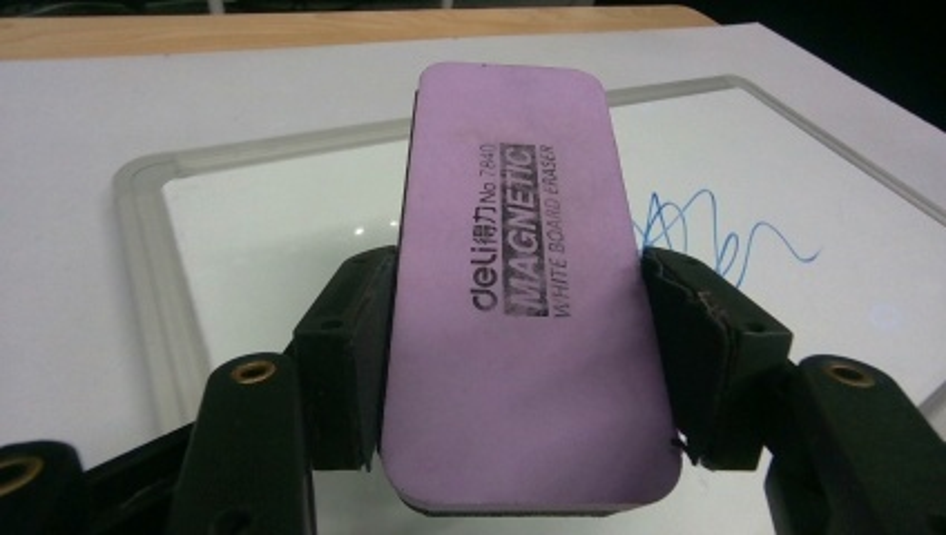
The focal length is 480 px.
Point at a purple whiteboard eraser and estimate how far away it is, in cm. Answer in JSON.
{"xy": [529, 429], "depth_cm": 7.7}
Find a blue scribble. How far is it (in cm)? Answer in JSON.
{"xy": [668, 215], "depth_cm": 26.4}
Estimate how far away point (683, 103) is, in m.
0.36
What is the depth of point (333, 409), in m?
0.07
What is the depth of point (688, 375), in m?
0.08
